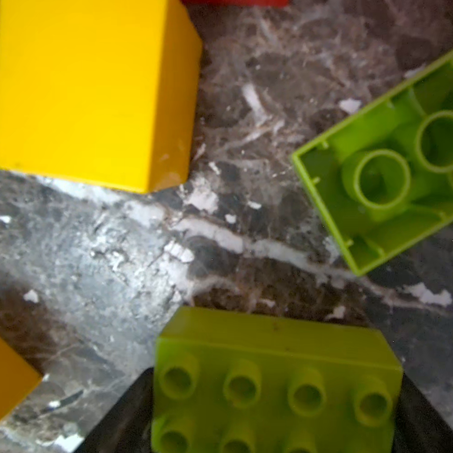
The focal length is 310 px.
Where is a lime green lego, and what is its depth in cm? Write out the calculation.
Pixel: (272, 392)
Endpoints: (154, 380), (394, 409)
Apparent size = sqrt((394 - 154)^2 + (409 - 380)^2) = 242 px
Actual size: about 5.9 cm
Distance = focal length * actual size / apparent size = 310 * 5.9 / 242 = 7.6 cm
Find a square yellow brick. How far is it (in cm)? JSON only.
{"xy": [99, 43], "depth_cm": 5.8}
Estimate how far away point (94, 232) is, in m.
0.096
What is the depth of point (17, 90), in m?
0.060
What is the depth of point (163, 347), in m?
0.078
